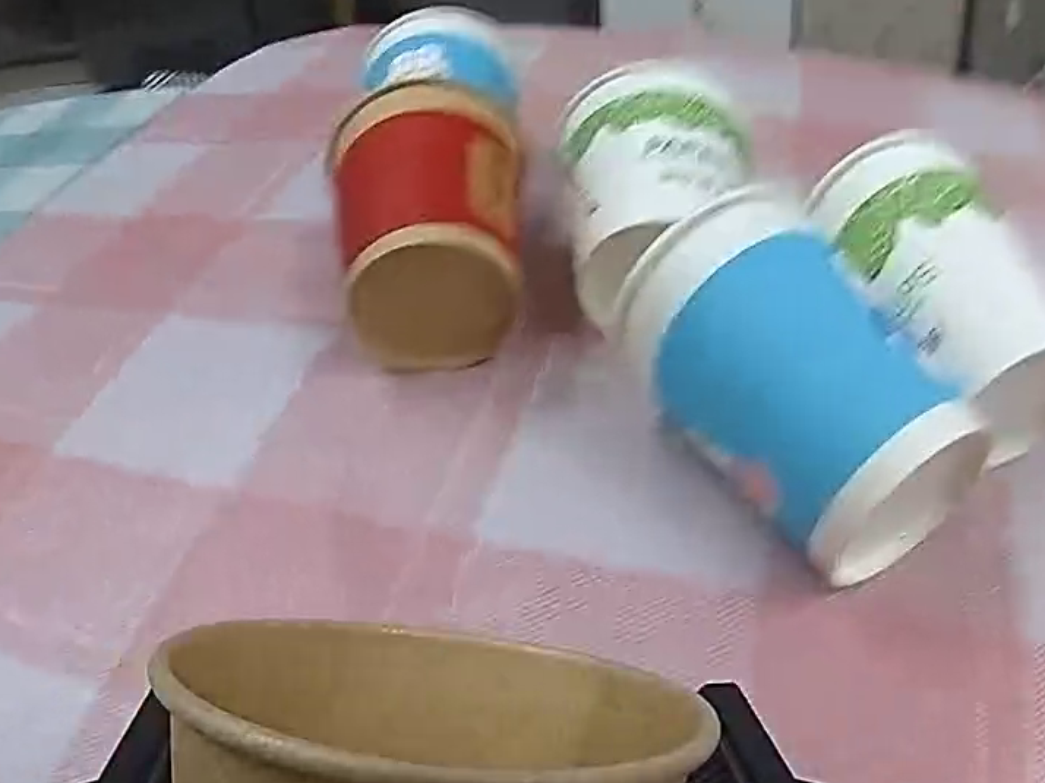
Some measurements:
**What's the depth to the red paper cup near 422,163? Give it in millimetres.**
~267mm

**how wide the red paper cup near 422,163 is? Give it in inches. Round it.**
~2in

